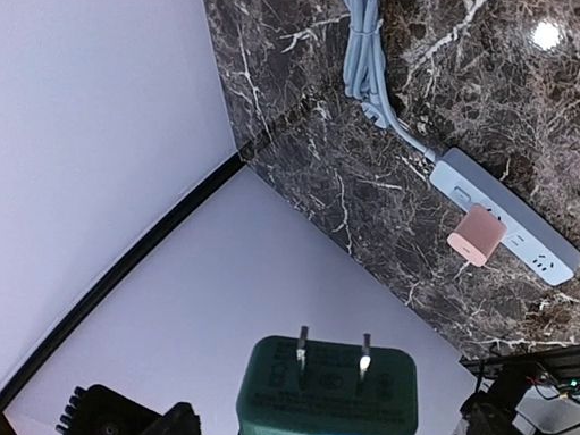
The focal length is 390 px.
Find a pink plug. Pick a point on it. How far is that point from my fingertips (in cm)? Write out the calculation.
Where the fingertips would meet: pixel (334, 427), depth: about 9.4 cm
Pink plug: pixel (478, 234), depth: about 34.2 cm
Forward = object depth - fingertip depth = 34.2 - 9.4 = 24.8 cm
Right of the fingertips: about 13.3 cm
Down from the fingertips: about -4.8 cm
Distance = sqrt(forward^2 + right^2 + down^2) = sqrt(24.8^2 + 13.3^2 + (-4.8)^2) = 28.5 cm
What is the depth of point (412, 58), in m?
0.32
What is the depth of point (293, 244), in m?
0.90
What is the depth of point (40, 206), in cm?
52.3
